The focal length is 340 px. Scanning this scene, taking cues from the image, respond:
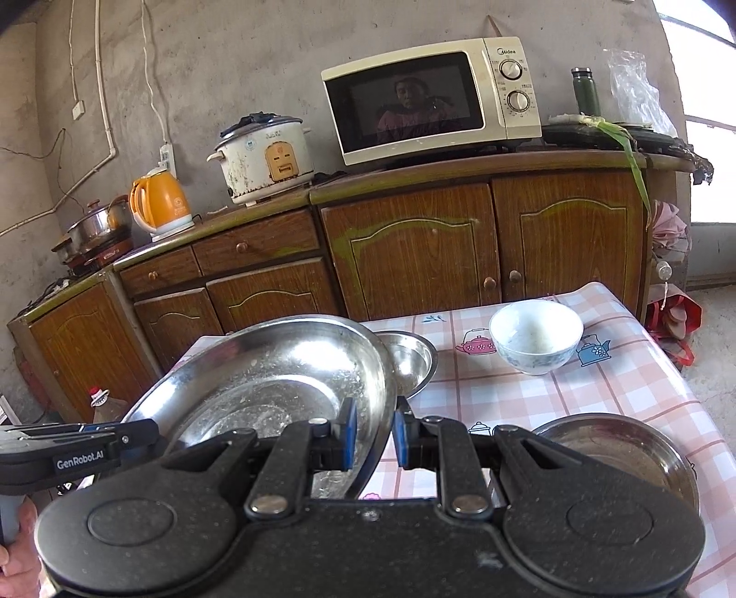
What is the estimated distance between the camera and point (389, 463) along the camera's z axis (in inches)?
14.13

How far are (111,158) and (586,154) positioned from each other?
6.422 feet

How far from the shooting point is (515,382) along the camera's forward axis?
0.423 meters

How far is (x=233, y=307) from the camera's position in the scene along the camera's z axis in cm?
91.3

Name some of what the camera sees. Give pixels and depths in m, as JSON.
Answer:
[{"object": "smaller steel bowl", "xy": [412, 361], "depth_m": 0.476}, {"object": "shallow steel plate", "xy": [616, 456], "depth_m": 0.261}, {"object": "microwave", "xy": [430, 99], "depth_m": 0.628}, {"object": "blue-patterned bowl", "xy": [535, 336], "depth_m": 0.458}]

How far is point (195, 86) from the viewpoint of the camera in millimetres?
1031

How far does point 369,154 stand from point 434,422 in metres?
0.749

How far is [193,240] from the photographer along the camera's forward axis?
0.834 metres

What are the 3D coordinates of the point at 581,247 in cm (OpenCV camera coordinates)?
(47.2, -16.7, 64.2)

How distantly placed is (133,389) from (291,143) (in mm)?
1031

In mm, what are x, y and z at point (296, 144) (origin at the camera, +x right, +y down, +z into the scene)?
(-209, -513, 879)

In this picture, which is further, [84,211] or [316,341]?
[84,211]

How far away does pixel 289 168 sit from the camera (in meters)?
0.876

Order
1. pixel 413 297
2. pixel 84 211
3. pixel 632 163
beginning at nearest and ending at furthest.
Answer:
pixel 632 163, pixel 413 297, pixel 84 211

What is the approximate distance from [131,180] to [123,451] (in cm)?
170.2

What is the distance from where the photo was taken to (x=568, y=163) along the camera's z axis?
559mm

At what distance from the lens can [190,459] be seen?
0.230 feet

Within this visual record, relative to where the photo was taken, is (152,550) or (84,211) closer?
(152,550)
